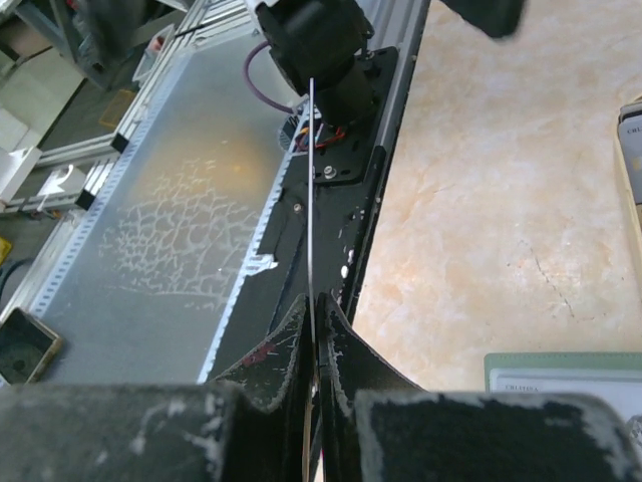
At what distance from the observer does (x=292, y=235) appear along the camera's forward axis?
44.3 centimetres

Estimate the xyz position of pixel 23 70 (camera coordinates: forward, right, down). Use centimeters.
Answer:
(447.5, -305.6, -174.9)

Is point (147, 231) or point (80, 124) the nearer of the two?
point (147, 231)

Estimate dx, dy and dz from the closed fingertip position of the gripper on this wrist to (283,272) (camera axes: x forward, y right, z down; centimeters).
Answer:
(27.4, -3.5, 0.9)

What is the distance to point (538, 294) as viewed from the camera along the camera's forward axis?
298mm

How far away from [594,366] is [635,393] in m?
0.025

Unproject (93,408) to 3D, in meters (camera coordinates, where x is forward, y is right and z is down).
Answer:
(0.032, -0.017, 0.013)

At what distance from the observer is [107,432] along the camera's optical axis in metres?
0.031

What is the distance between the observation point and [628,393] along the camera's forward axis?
0.231m

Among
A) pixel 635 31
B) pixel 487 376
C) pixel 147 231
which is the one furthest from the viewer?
pixel 147 231

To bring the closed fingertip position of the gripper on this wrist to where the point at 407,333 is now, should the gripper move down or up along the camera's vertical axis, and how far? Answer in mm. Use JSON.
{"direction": "down", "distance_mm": 50}

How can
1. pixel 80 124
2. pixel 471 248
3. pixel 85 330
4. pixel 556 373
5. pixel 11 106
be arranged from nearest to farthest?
pixel 556 373, pixel 471 248, pixel 85 330, pixel 80 124, pixel 11 106

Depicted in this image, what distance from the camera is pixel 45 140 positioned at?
13.110 feet

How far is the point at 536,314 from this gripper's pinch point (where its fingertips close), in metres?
0.208

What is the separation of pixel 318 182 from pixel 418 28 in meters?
0.247

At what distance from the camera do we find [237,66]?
71.5cm

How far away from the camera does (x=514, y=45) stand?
0.435m

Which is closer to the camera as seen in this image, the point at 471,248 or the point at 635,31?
the point at 471,248

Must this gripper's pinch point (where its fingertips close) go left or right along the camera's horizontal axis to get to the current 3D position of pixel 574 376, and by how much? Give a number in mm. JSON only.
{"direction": "right", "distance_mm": 151}

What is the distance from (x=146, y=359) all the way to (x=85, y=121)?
12.572 ft

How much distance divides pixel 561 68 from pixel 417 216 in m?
0.190

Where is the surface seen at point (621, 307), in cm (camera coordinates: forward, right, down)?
(26.8, 19.0, 4.2)

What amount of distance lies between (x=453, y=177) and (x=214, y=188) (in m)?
0.309

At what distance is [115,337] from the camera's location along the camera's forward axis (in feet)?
1.641

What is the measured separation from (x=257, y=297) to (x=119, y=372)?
182 mm

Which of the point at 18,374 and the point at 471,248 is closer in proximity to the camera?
the point at 471,248

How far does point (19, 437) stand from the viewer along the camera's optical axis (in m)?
0.031
